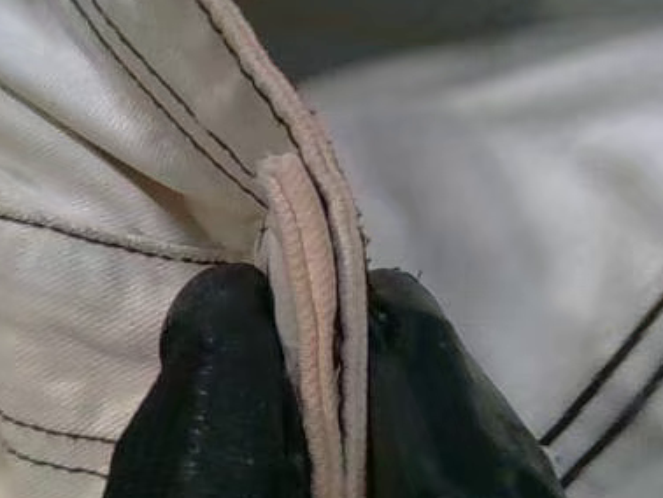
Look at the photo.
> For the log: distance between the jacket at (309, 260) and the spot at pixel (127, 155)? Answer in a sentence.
The jacket at (309, 260) and the spot at pixel (127, 155) are 48mm apart.
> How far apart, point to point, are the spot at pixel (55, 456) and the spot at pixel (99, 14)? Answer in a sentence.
The Euclidean distance from the spot at pixel (55, 456) to the spot at pixel (99, 14) measures 69mm.
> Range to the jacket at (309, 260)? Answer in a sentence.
Along the camera's viewing axis, the jacket at (309, 260) is 72mm out.
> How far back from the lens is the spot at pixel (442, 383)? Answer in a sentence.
The depth at the spot at pixel (442, 383) is 65mm.
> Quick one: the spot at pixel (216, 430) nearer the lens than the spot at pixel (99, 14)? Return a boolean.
True
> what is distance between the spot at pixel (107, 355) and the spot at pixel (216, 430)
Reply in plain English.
Straight-line distance, the spot at pixel (107, 355) to the spot at pixel (216, 430): 53mm.
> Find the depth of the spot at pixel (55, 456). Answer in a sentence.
The distance from the camera to the spot at pixel (55, 456) is 109mm.
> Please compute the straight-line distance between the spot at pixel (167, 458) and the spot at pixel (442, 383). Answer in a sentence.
The estimated distance from the spot at pixel (442, 383) to the spot at pixel (167, 458) is 25mm.
